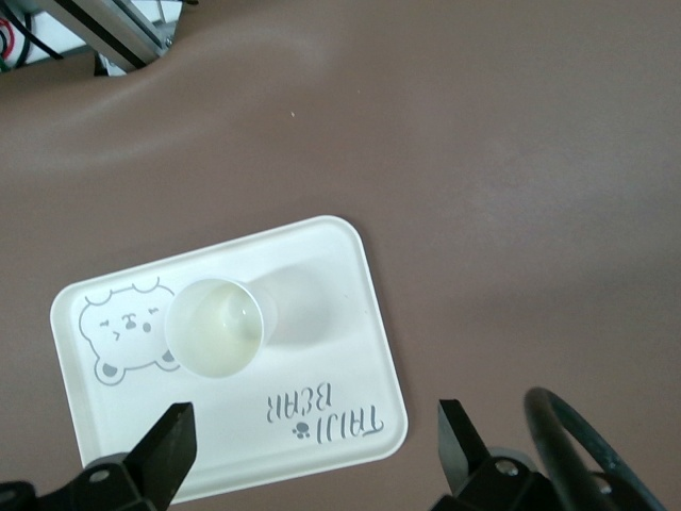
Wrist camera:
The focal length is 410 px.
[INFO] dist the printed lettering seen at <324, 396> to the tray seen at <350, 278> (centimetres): 11.1
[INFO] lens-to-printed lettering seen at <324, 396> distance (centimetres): 37.7
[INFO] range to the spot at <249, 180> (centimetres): 39.2
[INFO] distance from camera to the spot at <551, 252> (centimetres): 36.3
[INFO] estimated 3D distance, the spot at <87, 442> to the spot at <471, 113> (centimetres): 48.1
